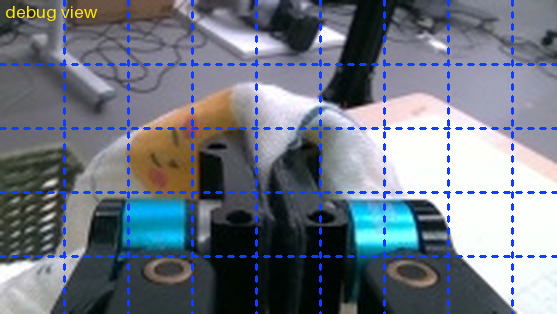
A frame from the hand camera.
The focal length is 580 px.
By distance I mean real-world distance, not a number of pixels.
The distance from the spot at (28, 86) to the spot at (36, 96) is 0.09 m.
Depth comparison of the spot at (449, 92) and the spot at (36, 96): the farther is the spot at (449, 92).
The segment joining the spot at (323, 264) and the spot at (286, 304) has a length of 0.01 m.
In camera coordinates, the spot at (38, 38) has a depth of 2.08 m.
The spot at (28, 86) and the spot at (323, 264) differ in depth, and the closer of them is the spot at (323, 264).
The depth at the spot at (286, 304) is 0.09 m.
